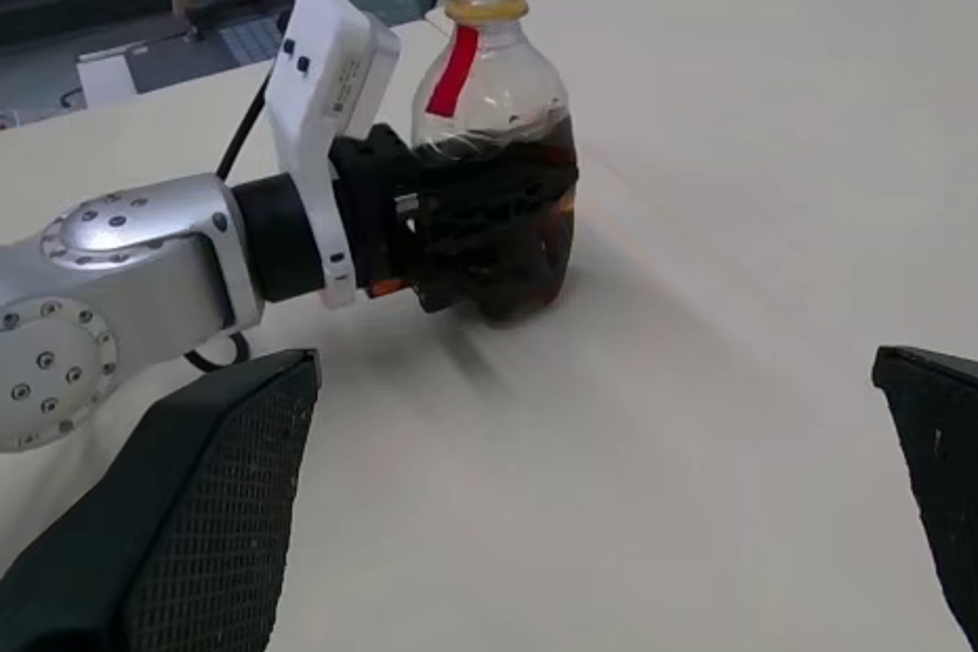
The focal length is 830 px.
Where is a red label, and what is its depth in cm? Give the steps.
Pixel: (453, 80)
Endpoints: (439, 114), (471, 27)
Size in pixels = √((471 − 439)² + (114 − 27)²) = 93 px
Physical size ≈ 3.6 cm
Depth = focal length × physical size / size in pixels = 830 × 3.6 / 93 = 32.1 cm
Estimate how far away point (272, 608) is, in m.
0.085
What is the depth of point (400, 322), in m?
0.386
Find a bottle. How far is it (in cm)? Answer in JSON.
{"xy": [491, 102], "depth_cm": 32.8}
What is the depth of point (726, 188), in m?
0.455
